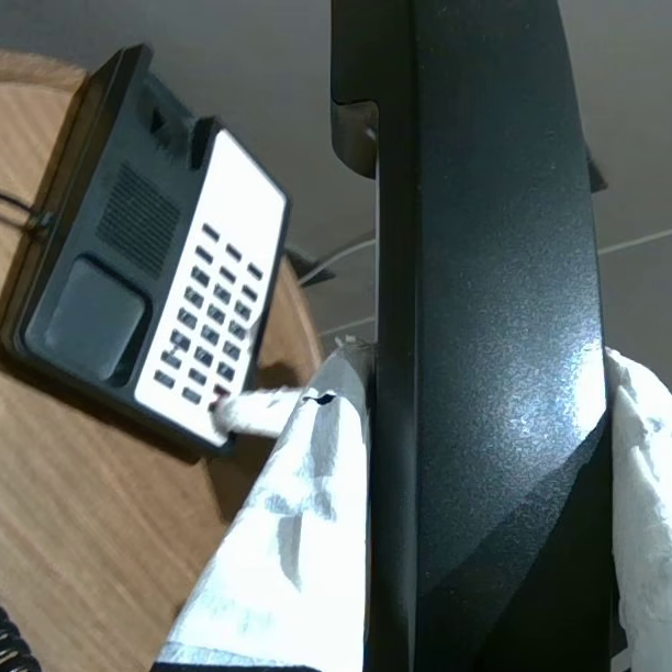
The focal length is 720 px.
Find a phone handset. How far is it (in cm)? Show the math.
Position in the image: (488, 361)
Opposite edges: (377, 387), (603, 375)
Size in pixels = sqrt((603 - 377)**2 + (387 - 375)**2) = 226 px
Actual size ~ 3.2 cm
Distance from the camera = focal length * actual size / size in pixels = 720 * 3.2 / 226 = 10.2 cm
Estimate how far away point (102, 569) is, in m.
0.39
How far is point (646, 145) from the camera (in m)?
0.80
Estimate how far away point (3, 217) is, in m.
0.38
